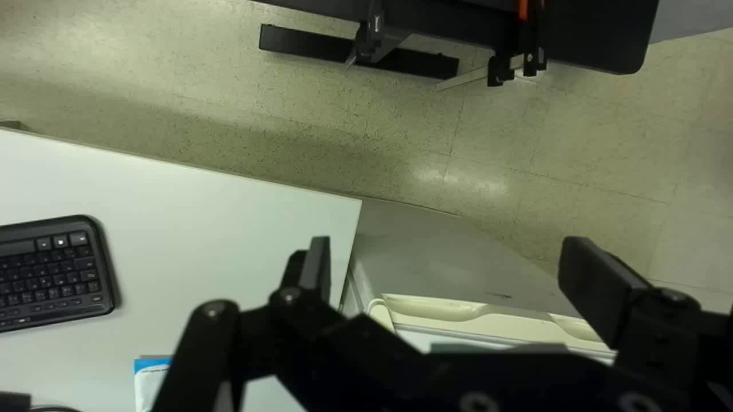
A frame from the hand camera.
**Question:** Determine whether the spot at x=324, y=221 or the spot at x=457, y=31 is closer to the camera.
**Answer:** The spot at x=457, y=31.

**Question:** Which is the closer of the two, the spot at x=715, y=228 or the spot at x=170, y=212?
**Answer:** The spot at x=170, y=212.

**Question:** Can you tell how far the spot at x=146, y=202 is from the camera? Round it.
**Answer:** 27 inches.

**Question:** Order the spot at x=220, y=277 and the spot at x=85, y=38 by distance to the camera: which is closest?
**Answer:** The spot at x=220, y=277.

